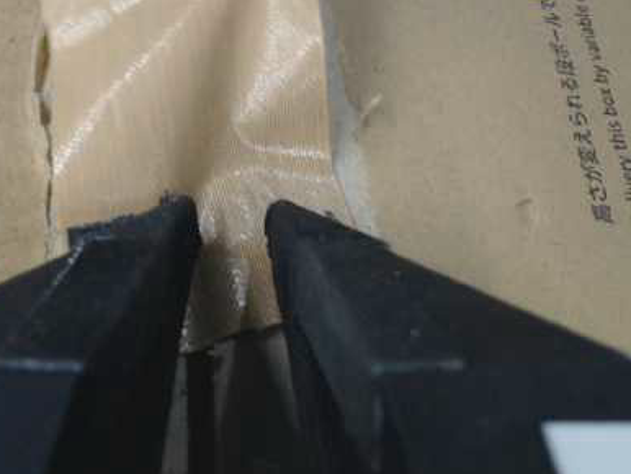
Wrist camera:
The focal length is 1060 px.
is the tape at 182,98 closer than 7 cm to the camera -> Nope
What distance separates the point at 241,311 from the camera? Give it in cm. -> 17.4 cm
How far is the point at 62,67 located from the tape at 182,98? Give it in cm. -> 2.0 cm
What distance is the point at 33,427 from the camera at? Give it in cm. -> 8.8 cm
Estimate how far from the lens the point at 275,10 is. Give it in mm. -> 171 mm
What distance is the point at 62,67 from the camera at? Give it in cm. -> 16.6 cm
